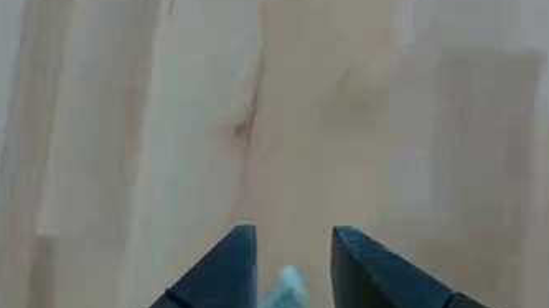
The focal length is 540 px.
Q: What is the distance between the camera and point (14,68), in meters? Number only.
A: 0.228
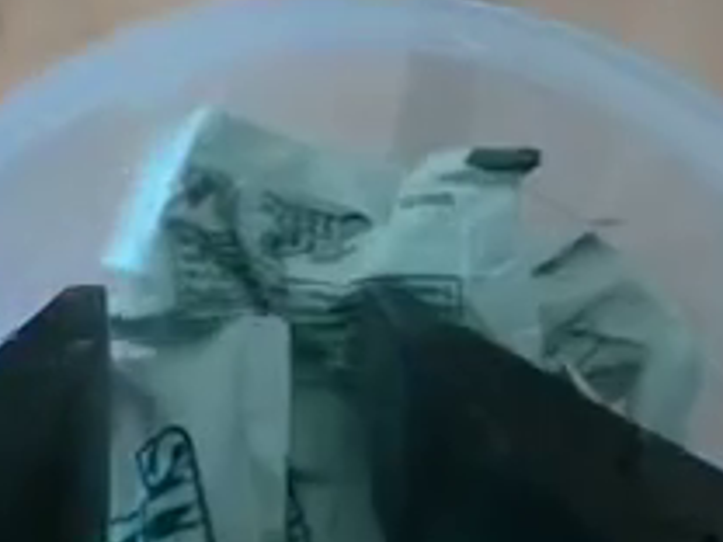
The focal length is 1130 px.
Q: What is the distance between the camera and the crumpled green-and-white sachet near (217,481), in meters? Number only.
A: 0.096
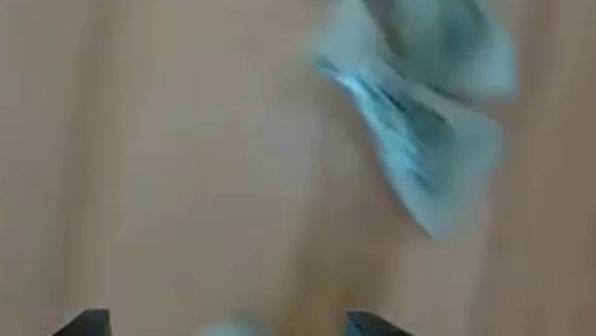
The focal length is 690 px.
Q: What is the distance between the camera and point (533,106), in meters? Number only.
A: 0.175
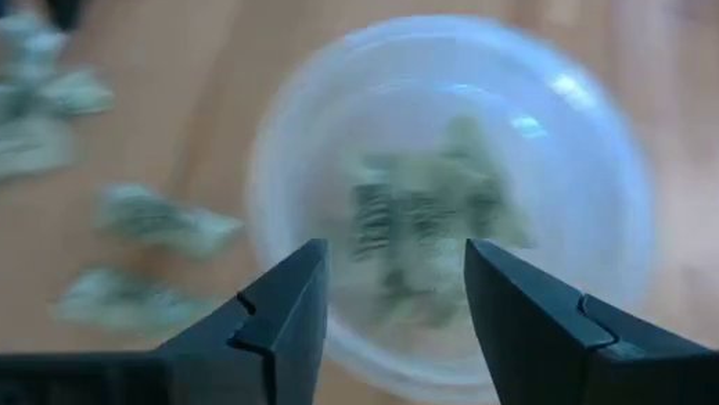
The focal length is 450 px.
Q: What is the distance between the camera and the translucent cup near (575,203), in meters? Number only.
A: 0.155
